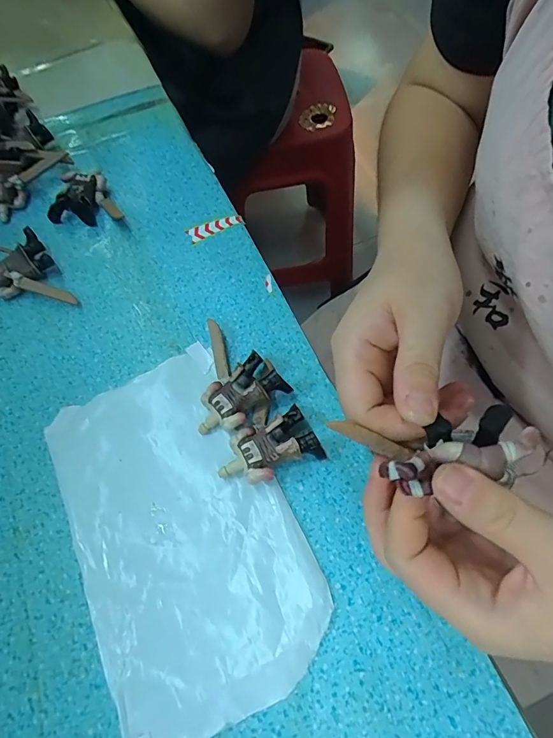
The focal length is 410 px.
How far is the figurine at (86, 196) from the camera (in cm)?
34.5
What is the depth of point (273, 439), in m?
0.23
